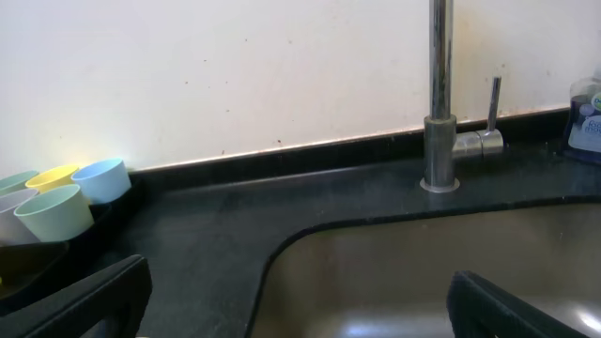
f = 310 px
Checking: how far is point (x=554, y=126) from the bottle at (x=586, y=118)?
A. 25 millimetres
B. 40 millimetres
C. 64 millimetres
C.
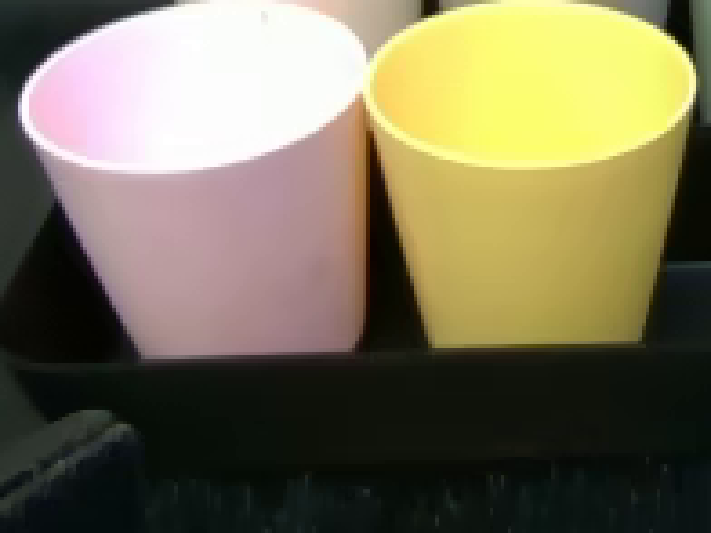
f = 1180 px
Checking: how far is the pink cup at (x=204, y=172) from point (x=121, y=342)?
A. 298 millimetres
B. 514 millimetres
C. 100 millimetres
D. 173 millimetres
C.
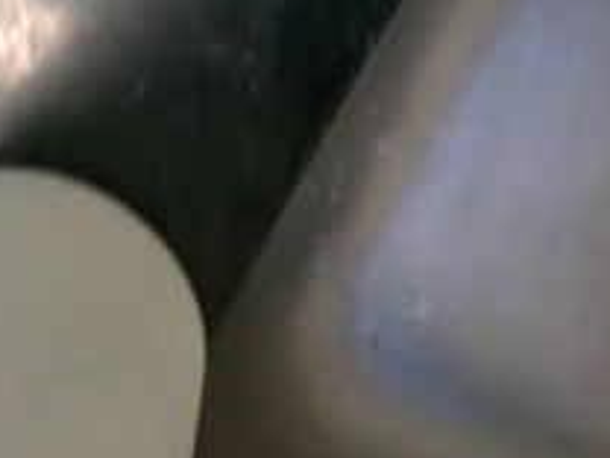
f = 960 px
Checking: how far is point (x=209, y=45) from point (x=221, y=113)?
10 millimetres.
